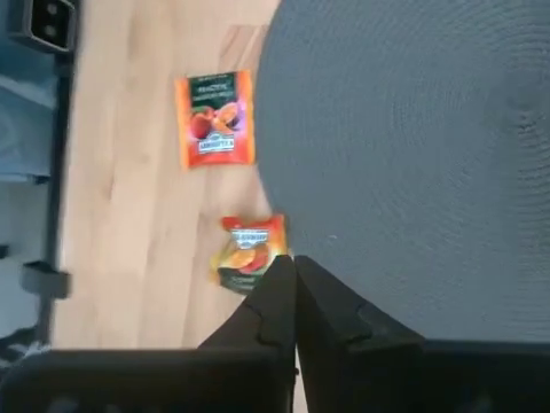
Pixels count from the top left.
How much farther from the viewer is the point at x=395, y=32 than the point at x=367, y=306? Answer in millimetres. Looks like 194 millimeters.
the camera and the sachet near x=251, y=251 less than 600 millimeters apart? yes
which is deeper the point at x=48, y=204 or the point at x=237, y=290 My answer is the point at x=48, y=204.
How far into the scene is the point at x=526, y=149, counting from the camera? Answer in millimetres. The depth is 252 millimeters.
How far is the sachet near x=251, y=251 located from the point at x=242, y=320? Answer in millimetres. About 225 millimeters, straight-line.
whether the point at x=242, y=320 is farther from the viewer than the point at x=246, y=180 no
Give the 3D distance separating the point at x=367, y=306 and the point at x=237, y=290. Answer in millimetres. roughly 246 millimeters
